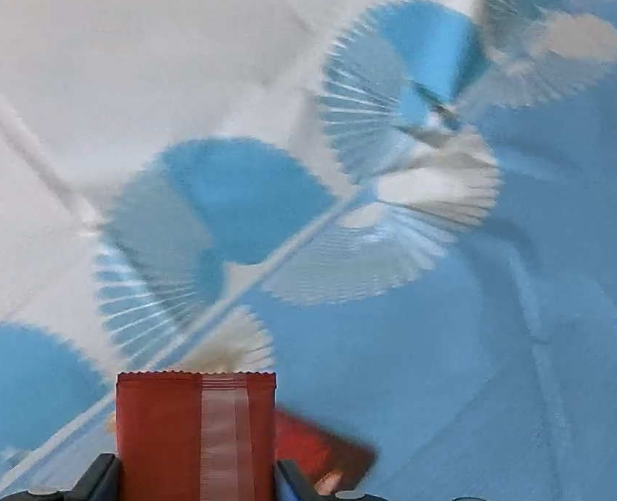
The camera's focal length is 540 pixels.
Q: I'd like the distance from the camera to the spot at <115, 183>.
[A] 1372 mm
[B] 843 mm
[C] 518 mm
A: C
Q: camera to the red packet at <195, 479> distance pls
[A] 66 mm
[B] 125 mm
A: B
Q: Does the spot at <356, 158> lie farther from the camera than the spot at <81, 23>?
[A] Yes
[B] No
A: A
Q: What's the z-distance of the spot at <240, 284> from the camera?
[A] 545 mm
[B] 1421 mm
[C] 880 mm
[D] 338 mm
A: A
Q: Please give distance of the spot at <240, 284> from the red packet at <195, 479>.
[A] 422 mm
[B] 88 mm
[C] 40 mm
[D] 192 mm
A: A
Q: Looking at this photo, is the spot at <554, 161> or the spot at <180, 119> farther from where the picture was taken?
[A] the spot at <180, 119>
[B] the spot at <554, 161>
A: A
Q: How far off is the spot at <115, 183> from the spot at <180, 119>?
[A] 93 mm
[B] 177 mm
A: A
Q: Report the depth value at the spot at <137, 172>.
[A] 525 mm
[B] 920 mm
A: A
